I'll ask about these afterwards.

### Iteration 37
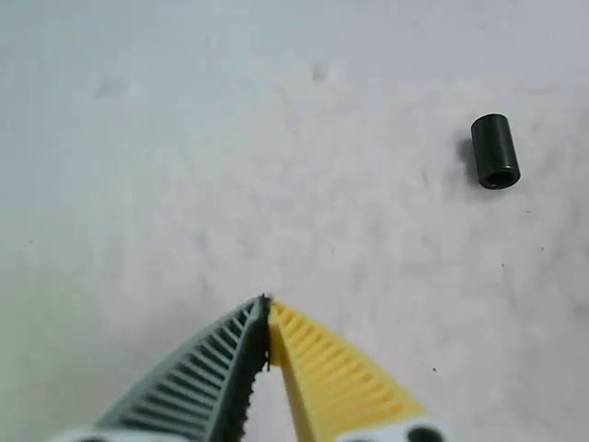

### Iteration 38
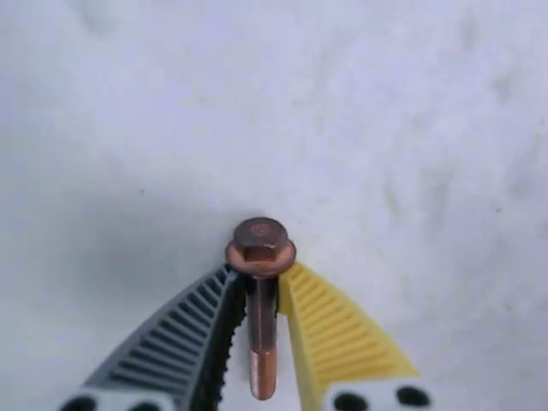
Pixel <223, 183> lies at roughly 13 centimeters from the camera.
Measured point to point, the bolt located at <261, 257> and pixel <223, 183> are 3 centimeters apart.
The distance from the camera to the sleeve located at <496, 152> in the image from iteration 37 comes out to 20 centimeters.
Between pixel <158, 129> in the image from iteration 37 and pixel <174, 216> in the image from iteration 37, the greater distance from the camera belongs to pixel <158, 129> in the image from iteration 37.
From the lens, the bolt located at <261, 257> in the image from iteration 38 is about 11 centimeters away.
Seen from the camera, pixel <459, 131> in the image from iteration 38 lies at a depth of 12 centimeters.
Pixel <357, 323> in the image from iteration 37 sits 18 centimeters from the camera.
